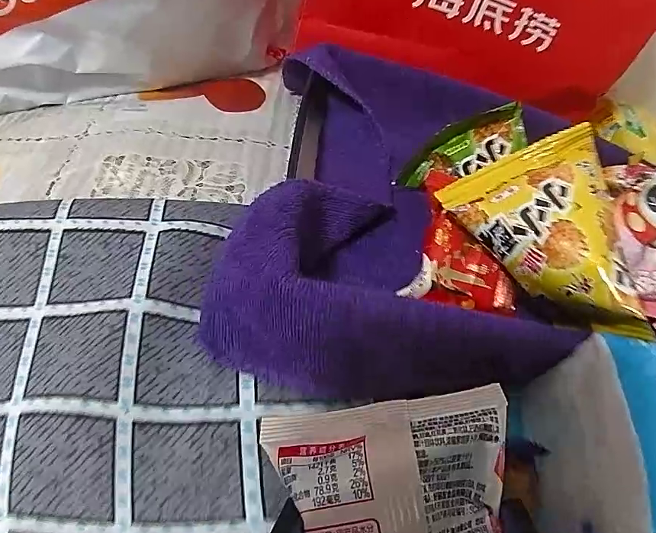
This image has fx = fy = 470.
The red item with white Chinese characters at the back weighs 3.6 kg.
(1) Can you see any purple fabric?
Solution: Yes, there is.
(2) From where this photo was taken, how far away is the purple-towel-lined tray at (x=336, y=319)?
Solution: Looks like 0.141 metres.
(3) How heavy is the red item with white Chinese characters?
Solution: It weighs 3.6 kg.
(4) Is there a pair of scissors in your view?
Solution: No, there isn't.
(5) Guess how far the silver snack packet at (x=390, y=510) is from the lens.
Solution: That's 0.093 metres.
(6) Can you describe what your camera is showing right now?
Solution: A pale packet with printed text is at your gripper, in front of a purple-towel-lined container of colourful snack packets, with a grey checked cloth on the left and a red item with white Chinese characters behind.
(7) Is the spot at (x=526, y=352) more in the foreground than the spot at (x=316, y=211)? Answer yes or no.
Solution: yes
